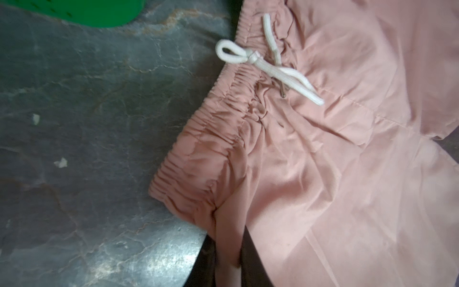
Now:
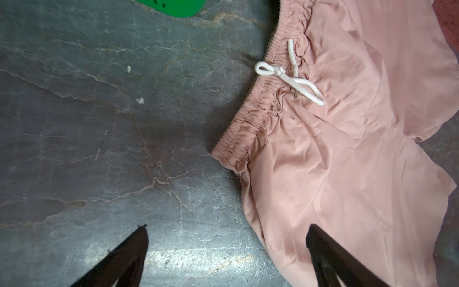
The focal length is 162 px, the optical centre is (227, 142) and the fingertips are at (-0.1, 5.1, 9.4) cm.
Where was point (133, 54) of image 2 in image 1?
[40, 95]
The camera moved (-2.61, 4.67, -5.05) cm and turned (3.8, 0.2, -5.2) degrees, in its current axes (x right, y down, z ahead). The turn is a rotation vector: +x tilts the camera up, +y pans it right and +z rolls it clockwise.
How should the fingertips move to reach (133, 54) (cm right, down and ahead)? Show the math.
Match in image 1: (40, 95)
Lens distortion: small
Without the rotation = (40, 95) rotated by (-3.8, -0.2, 5.2) degrees = (47, 90)
Shift in x = 47 - 133 = -86 px
Pixels from centre = 47 - 227 = -180 px
Depth = (focal length * move right - pixels from centre * move ahead) / shift = (162 * (-2.61) - (-180) * (-5.05)) / (-86) = (-422.82 - 909) / (-86) = -1331.82 / (-86) = 15.5 cm
Right of the camera ~ -9.1 cm
Down from the camera ~ -7.9 cm
From the fingertips = (right, down, depth) - fingertips = (-9.1, -7.9, 15.5) - (-0.1, 5.1, 9.4) = (-9.0, -13.0, 6.1) cm
Would closing now pinch that exact spot? no
